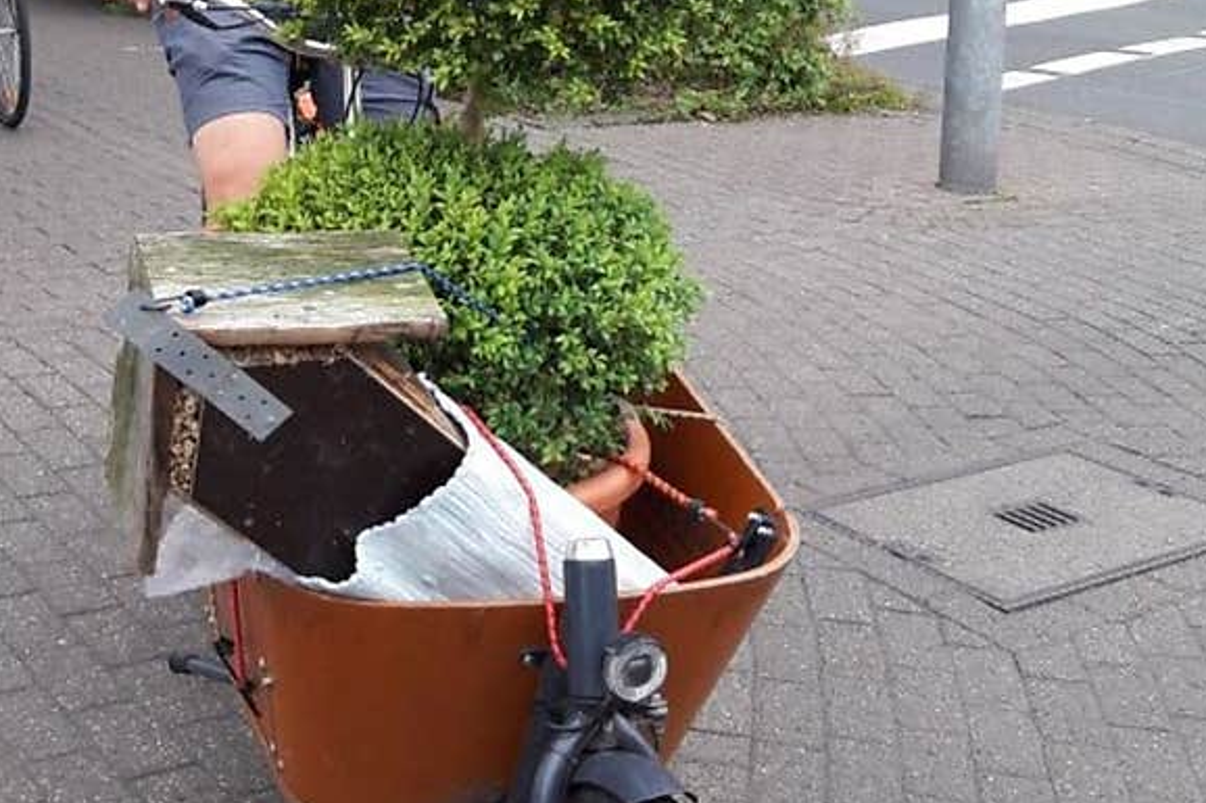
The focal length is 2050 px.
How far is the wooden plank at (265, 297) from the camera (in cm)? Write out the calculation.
Opposite edges: (124, 299), (440, 299)
Physical size ≈ 35.5 cm
Apparent size = 440 - 124 = 316 px
Distance from the camera = focal length * physical size / apparent size = 2050 * 35.5 / 316 = 230.3 cm
